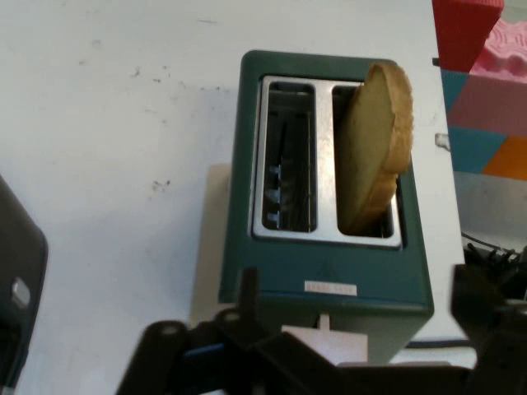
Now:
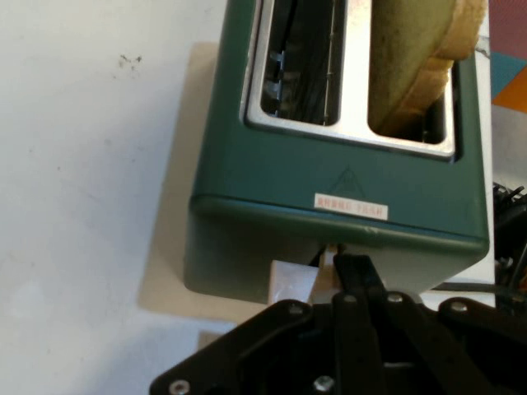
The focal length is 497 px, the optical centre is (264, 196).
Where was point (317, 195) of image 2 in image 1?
[306, 282]
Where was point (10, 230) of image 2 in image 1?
[77, 330]
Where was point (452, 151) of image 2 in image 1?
[399, 241]
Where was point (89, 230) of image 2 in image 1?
[139, 324]
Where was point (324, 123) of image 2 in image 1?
[309, 229]
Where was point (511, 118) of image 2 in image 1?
[502, 185]
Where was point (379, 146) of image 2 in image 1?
[347, 243]
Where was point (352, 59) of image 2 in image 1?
[323, 183]
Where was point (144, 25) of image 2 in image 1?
[170, 156]
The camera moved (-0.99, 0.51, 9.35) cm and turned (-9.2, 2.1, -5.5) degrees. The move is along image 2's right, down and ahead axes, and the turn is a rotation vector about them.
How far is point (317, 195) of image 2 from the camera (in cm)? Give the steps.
Same point in image 1: (306, 282)
Lens distortion: small
Corrected for the turn = (306, 282) rotated by (9.2, -2.1, 5.5) degrees = (283, 204)
Parallax in x = 283 - 317 = -34 px
Pixels from centre = 283 - 264 = 19 px
Depth = (focal length * move right - pixels from centre * move ahead) / parallax = (497 * (-0.99) - 19 * 9.35) / (-34) = (-492.03 - 177.65) / (-34) = -669.68 / (-34) = 19.7 cm
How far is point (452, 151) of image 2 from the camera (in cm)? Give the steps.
Same point in image 1: (399, 241)
Lens distortion: small
Corrected for the turn = (399, 241) rotated by (9.2, -2.1, 5.5) degrees = (378, 173)
Parallax in x = 378 - 452 = -74 px
Pixels from centre = 378 - 264 = 114 px
Depth = (focal length * move right - pixels from centre * move ahead) / parallax = (497 * (-0.99) - 114 * 9.35) / (-74) = (-492.03 - 1065.9) / (-74) = -1557.93 / (-74) = 21.1 cm
